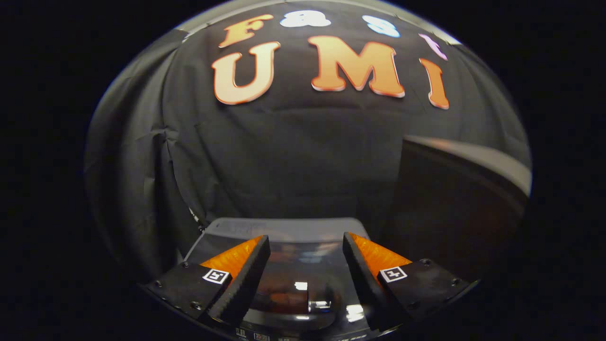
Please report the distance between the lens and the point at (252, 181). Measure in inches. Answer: About 26.2 in.
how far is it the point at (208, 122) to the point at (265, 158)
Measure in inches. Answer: About 13.6 in.
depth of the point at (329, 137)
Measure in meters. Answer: About 0.562 m.
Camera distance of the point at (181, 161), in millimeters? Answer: About 568 mm.
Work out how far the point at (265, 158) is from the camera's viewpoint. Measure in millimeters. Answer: About 615 mm.
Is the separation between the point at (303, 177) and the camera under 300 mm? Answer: No.
